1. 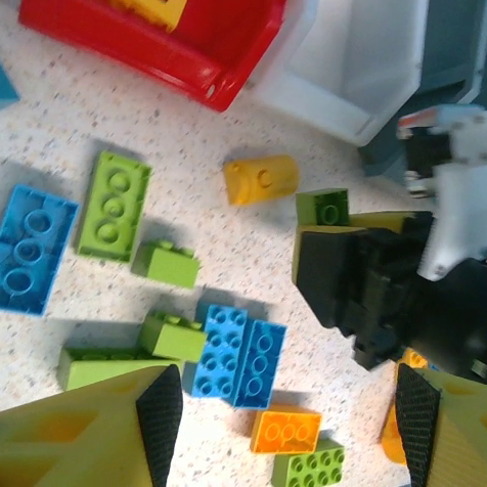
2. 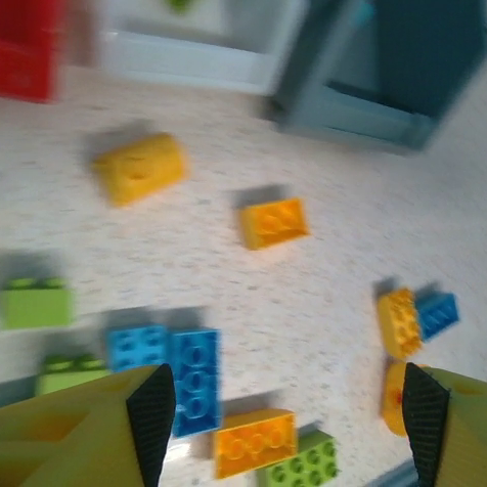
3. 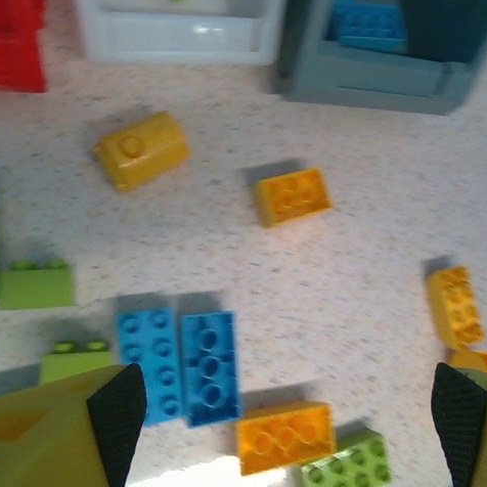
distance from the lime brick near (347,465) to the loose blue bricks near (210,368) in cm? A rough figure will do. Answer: 11 cm
